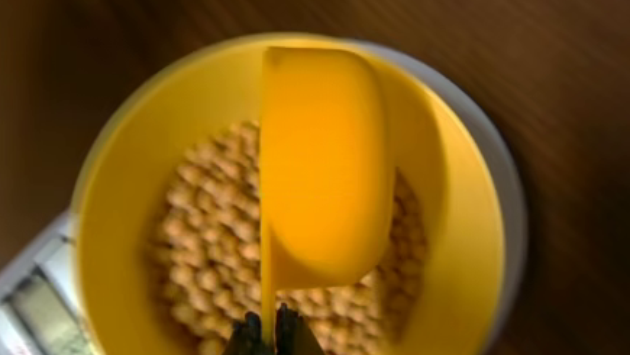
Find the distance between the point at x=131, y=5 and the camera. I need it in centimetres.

24.9

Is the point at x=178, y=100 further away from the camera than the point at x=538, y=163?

no

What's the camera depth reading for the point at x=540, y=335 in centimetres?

20.3

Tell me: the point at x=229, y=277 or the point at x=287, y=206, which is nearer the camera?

point at x=287, y=206

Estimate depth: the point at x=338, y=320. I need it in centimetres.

15.9

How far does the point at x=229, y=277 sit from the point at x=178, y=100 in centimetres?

6.1

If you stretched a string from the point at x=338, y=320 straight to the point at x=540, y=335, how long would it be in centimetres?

9.7

